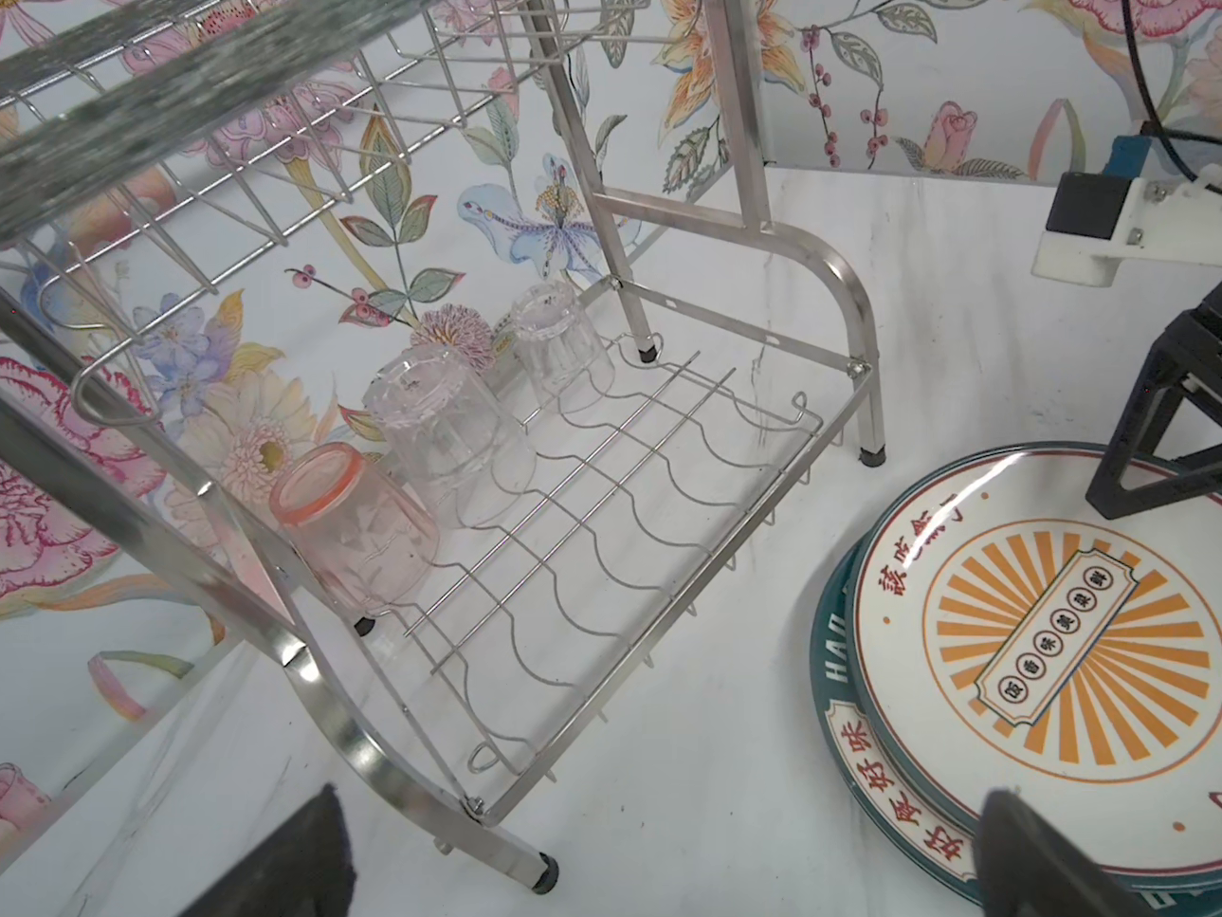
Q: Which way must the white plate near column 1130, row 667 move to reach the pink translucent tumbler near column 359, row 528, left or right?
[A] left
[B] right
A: [A] left
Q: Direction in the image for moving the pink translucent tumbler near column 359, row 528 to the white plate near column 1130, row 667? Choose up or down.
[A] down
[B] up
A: [A] down
